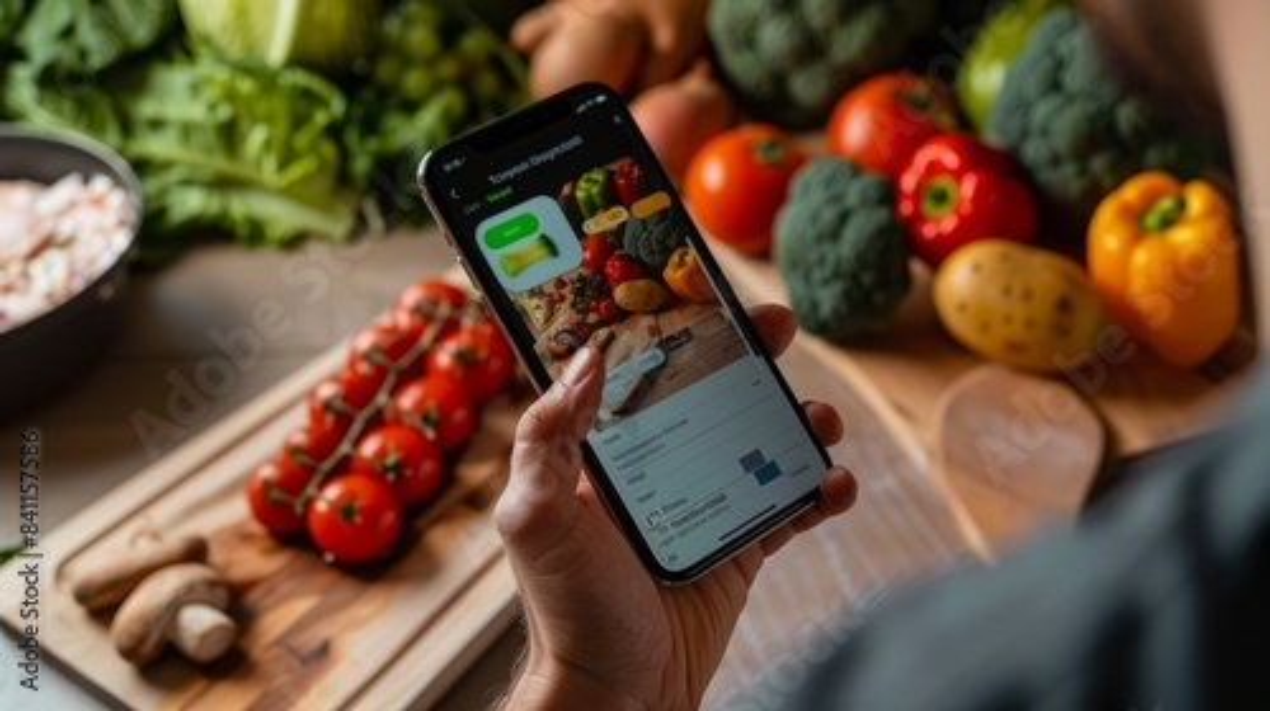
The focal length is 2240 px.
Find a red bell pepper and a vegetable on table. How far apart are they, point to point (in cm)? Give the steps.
Red bell pepper: pixel (961, 196), depth ≈ 107.2 cm
Vegetable on table: pixel (1167, 265), depth ≈ 102.9 cm
Offset in the image plane ≈ 9.5 cm
Depth offset = 107.2 − 102.9 = 4.3 cm
Straight-line distance = √(offset in the image plane² + depth offset²) = √(9.5² + 4.3²) = 10.4 cm
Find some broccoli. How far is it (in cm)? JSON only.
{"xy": [842, 250], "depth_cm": 105.0}
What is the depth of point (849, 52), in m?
1.187
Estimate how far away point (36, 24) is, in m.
1.216
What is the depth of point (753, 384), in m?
0.845
